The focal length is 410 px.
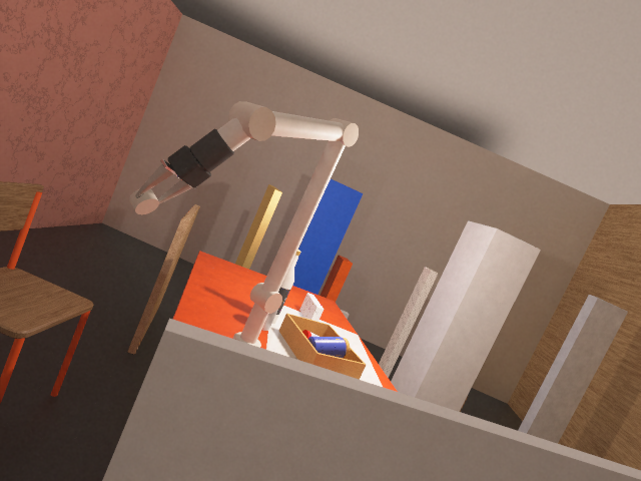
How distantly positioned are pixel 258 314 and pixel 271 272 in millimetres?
134

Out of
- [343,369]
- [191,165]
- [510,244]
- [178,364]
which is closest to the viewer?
[178,364]

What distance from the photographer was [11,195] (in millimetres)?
1614

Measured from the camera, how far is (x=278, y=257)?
121.8 centimetres

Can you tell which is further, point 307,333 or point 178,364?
point 307,333

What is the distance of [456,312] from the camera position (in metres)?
2.389

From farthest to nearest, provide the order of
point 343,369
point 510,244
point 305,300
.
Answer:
point 510,244, point 305,300, point 343,369

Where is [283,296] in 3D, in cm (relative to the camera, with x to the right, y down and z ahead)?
(-14.2, 21.5, 157.7)

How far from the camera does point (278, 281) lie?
122.3cm

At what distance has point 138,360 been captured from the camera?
7.770ft

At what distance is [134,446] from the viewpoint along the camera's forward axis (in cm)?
27.3

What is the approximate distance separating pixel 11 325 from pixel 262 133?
3.968 feet

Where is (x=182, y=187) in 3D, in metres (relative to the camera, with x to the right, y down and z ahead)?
(-0.300, -0.114, 0.886)

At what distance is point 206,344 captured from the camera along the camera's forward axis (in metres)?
0.269

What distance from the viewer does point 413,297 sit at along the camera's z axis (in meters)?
2.831

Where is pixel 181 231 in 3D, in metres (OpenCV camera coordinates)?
(-0.791, -0.049, 2.321)

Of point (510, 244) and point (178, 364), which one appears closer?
point (178, 364)

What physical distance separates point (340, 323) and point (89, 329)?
1.565m

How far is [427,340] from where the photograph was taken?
254.6cm

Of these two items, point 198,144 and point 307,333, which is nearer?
point 198,144

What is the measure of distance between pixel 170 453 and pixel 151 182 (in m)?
0.644

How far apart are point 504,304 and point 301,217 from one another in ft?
5.767

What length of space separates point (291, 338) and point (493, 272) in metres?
1.469
